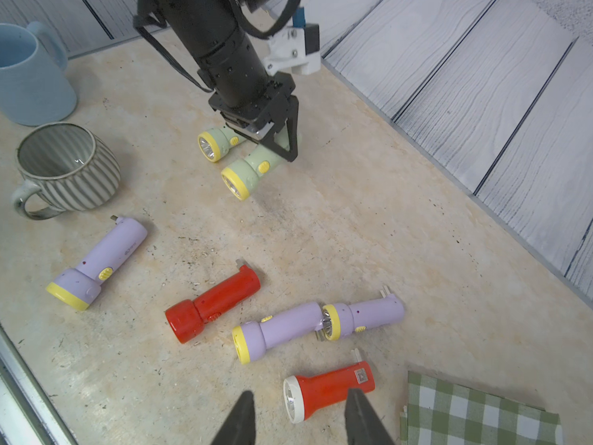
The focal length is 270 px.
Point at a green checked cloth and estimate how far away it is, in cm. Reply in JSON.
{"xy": [465, 427], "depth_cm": 35.3}
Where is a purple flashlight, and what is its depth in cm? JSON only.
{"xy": [75, 286], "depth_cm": 30.8}
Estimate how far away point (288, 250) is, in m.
0.421
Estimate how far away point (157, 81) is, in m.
0.500
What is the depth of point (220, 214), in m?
0.421
